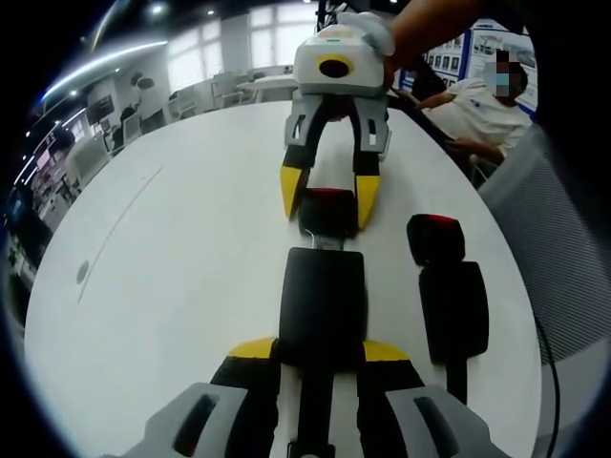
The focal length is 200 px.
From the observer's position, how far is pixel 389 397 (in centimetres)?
5.4

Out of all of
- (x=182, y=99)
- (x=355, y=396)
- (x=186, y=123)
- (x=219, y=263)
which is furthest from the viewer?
(x=182, y=99)

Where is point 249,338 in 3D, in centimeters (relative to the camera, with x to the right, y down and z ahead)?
(-4.4, 6.3, 12.1)

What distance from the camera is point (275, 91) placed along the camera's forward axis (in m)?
1.600

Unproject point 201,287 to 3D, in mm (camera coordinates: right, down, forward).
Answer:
(-92, 35, 144)

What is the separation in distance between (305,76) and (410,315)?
0.219 m

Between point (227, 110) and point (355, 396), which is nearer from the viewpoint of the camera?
point (355, 396)

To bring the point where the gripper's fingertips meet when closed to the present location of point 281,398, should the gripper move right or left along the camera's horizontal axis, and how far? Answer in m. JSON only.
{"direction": "left", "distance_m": 0.024}

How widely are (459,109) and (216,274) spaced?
1080 mm

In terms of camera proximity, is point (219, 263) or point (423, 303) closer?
point (423, 303)

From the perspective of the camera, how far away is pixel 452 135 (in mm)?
650

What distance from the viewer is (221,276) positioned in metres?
0.151

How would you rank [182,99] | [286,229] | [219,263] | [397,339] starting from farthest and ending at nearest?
1. [182,99]
2. [286,229]
3. [219,263]
4. [397,339]

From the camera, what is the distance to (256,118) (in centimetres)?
43.6

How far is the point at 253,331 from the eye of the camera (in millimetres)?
124

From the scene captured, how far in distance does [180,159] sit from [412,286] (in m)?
0.428

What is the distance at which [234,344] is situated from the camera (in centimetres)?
11.7

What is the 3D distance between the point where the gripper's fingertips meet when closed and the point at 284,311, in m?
0.030

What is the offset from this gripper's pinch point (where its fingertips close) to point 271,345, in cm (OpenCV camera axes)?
(-2.6, -0.7, -2.2)

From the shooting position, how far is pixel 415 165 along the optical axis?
271mm

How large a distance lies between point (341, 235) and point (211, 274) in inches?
4.51

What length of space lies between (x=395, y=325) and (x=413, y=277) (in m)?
0.046

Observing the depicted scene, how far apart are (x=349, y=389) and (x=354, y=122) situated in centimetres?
22.6

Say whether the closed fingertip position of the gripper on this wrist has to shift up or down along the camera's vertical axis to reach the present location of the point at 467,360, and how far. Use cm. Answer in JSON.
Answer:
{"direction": "down", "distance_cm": 2.8}

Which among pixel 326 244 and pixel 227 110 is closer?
pixel 326 244

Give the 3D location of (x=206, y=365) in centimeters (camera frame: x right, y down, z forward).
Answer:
(-7.4, 8.2, 10.5)

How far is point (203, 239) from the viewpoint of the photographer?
0.581 feet
